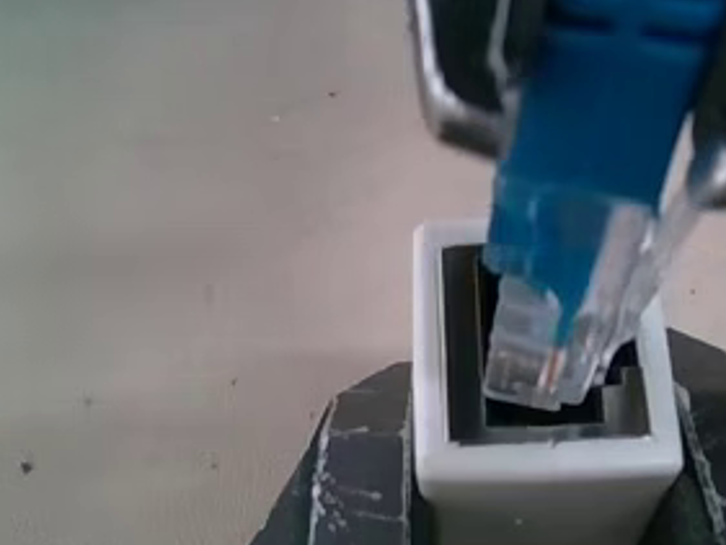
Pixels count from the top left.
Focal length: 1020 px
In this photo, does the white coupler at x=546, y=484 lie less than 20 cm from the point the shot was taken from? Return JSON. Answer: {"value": true}
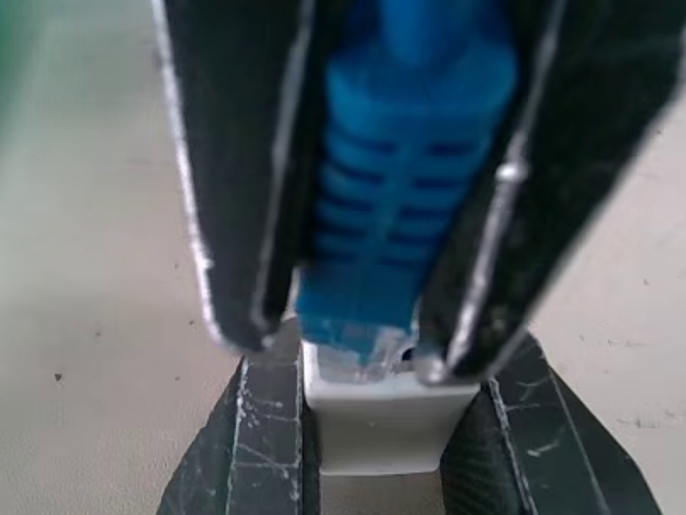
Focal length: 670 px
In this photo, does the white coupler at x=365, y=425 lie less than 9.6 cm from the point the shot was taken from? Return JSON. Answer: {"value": true}
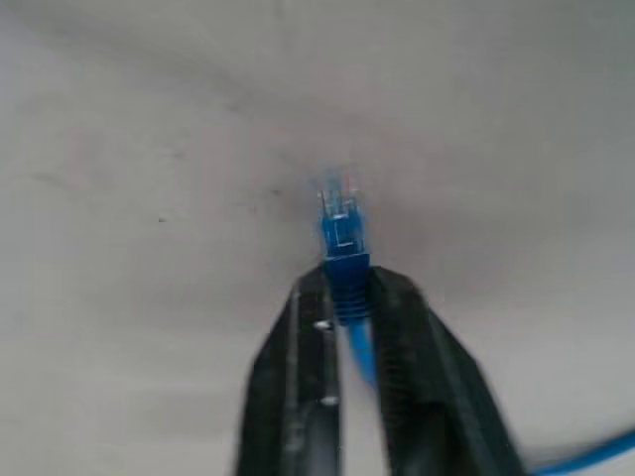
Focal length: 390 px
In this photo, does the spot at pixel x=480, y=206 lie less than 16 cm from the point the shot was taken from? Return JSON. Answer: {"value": true}
